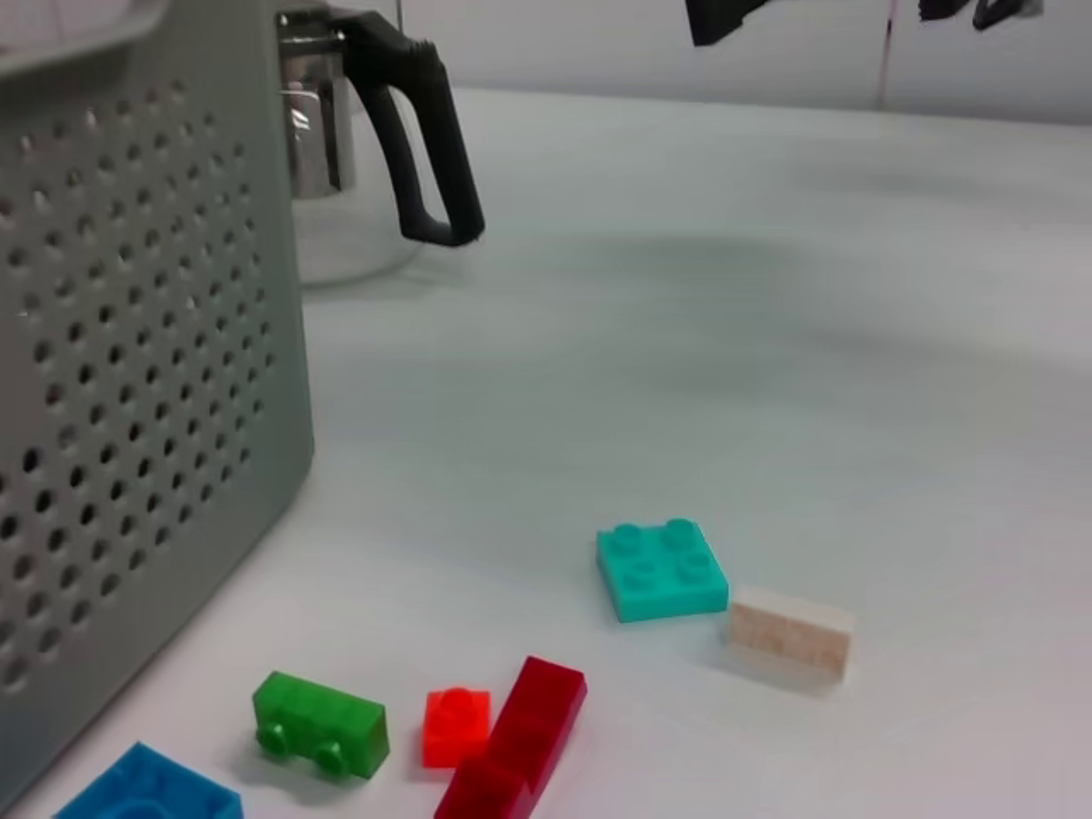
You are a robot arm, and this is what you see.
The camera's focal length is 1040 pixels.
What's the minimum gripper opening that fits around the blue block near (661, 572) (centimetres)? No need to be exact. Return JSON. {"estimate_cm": 3}
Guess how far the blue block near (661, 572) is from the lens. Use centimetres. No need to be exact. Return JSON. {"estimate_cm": 30}
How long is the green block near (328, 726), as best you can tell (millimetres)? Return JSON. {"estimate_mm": 33}
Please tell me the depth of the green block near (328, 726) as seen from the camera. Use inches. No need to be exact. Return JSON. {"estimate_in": 10}
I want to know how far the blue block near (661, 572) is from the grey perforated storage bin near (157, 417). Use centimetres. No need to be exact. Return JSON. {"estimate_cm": 14}
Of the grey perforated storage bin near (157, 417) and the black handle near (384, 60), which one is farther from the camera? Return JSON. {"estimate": "black handle"}
